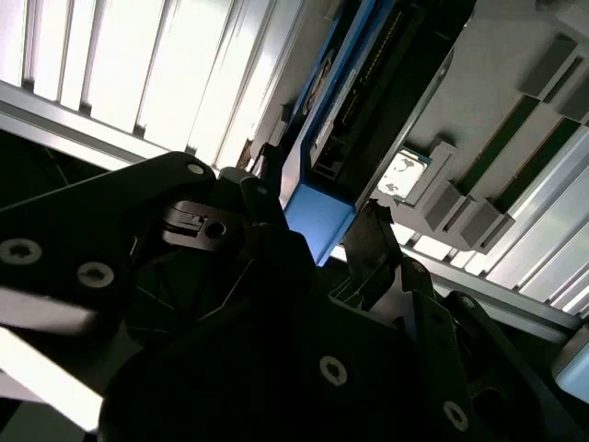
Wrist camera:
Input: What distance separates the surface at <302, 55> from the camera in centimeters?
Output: 23.8 cm
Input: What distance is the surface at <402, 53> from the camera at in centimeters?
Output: 10.2 cm
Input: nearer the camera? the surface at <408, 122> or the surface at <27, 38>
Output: the surface at <408, 122>
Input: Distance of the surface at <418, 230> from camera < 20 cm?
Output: no
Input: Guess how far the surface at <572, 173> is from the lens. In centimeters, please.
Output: 28.3 cm
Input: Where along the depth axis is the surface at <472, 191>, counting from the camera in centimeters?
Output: 27.1 cm
